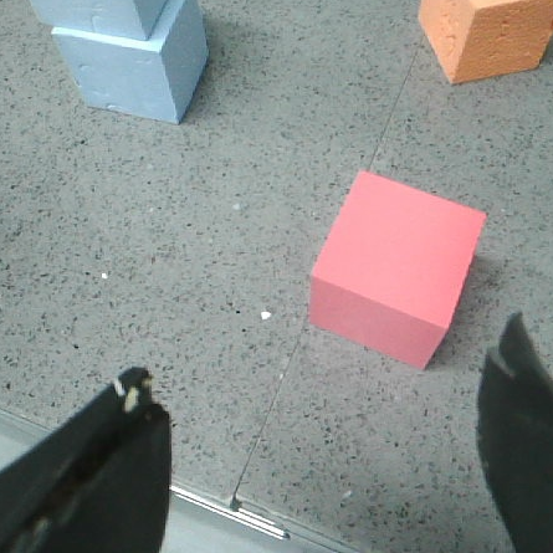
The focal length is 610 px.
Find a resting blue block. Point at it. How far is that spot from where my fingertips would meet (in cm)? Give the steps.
Where the fingertips would meet: pixel (322, 408), depth ≈ 11.7 cm
Resting blue block: pixel (146, 80), depth ≈ 34.3 cm
Forward = object depth - fingertip depth = 34.3 - 11.7 = 22.6 cm
Right of the fingertips ≈ -9.3 cm
Down from the fingertips ≈ -12.1 cm
Distance = sqrt(forward^2 + right^2 + down^2) = sqrt(22.6^2 + (-9.3)^2 + (-12.1)^2) = 27.3 cm
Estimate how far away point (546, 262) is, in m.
0.331
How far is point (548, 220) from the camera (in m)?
0.344
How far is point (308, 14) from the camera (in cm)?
42.1
